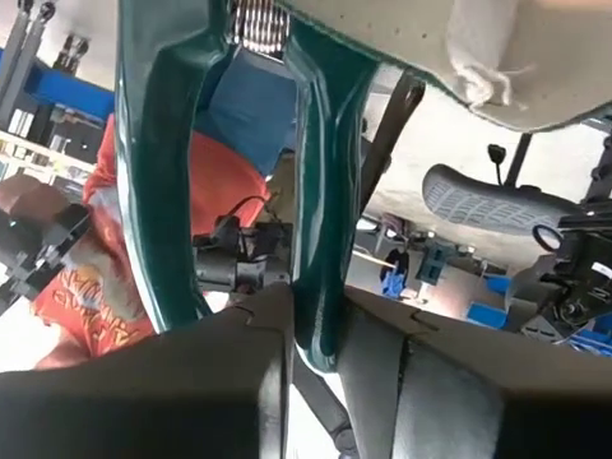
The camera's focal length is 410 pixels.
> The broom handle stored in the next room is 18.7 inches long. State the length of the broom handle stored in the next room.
18.7 inches
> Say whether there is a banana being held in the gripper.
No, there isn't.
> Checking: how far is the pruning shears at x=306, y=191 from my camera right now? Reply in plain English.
Estimated at 0.1 m.
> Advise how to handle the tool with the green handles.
Grip it by the handles, away from any blades.
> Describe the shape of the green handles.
They are long, slightly curved bars with rounded ends.
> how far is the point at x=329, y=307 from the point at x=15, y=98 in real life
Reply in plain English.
Roughly 4.1 m.
